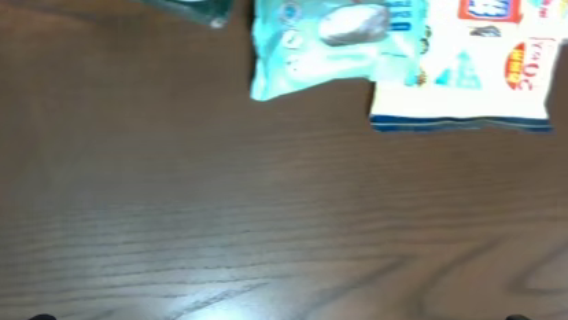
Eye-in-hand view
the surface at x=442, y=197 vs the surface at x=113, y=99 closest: The surface at x=113, y=99.
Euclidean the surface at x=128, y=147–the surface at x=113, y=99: 0.03 m.
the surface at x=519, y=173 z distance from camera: 0.36 m.
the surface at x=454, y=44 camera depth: 0.30 m.
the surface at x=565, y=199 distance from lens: 0.37 m.
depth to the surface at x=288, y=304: 0.32 m.
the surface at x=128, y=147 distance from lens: 0.28 m.
